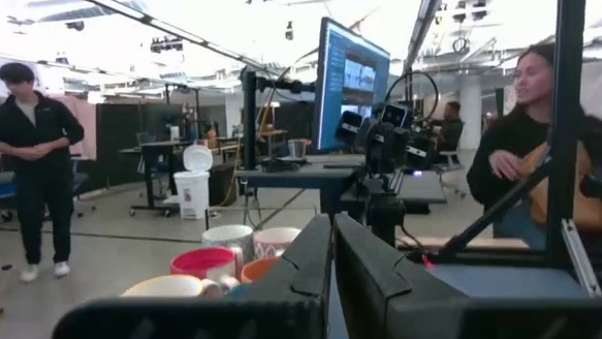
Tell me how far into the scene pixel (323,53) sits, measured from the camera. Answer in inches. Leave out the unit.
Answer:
40.8
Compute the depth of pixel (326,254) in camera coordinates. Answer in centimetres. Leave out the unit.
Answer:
7.6
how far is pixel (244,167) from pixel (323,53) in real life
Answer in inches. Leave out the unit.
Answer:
22.8
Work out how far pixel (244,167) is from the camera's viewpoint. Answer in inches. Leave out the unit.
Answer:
54.3
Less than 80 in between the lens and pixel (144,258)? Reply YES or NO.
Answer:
NO
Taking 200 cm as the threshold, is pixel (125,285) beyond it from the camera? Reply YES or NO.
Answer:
YES
